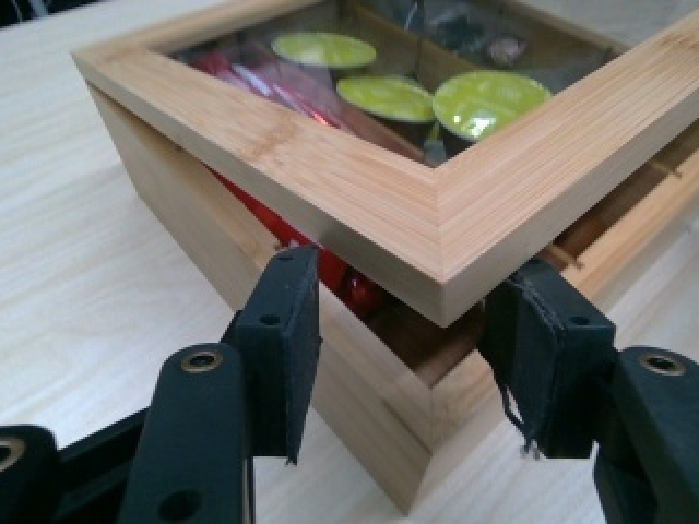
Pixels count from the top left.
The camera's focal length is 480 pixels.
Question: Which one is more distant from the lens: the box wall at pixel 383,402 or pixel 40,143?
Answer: Pixel 40,143.

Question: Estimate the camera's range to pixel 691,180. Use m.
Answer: 0.176 m.

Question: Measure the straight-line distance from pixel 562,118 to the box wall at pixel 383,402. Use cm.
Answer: 8.5 cm.

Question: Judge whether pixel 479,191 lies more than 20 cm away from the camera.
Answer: Nope.

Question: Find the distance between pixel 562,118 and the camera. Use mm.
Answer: 115 mm.

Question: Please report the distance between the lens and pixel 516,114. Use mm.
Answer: 192 mm.

